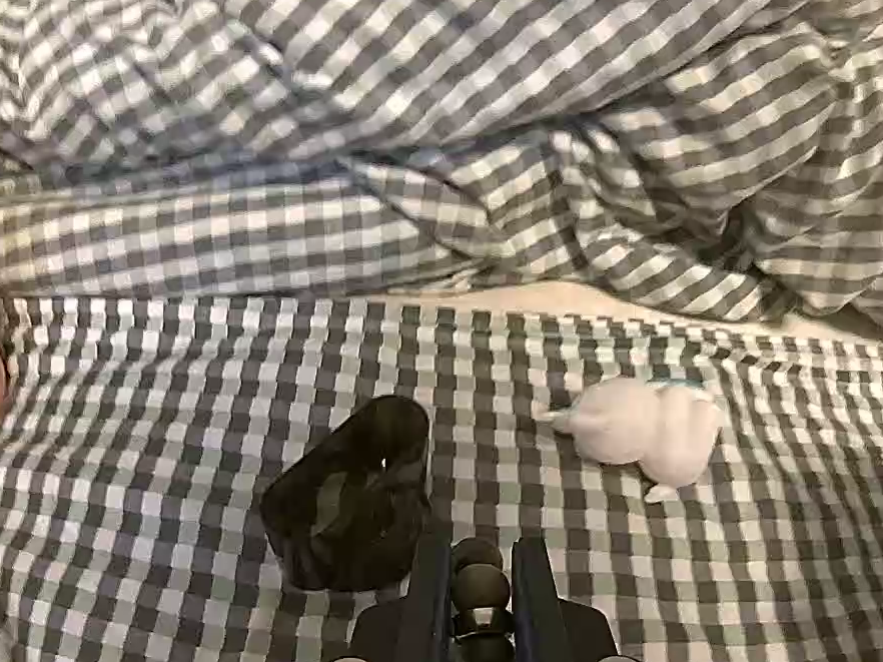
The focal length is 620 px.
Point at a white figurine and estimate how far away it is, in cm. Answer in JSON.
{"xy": [663, 430], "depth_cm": 24.7}
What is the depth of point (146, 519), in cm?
22.7
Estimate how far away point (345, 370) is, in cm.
29.3
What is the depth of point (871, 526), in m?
0.264
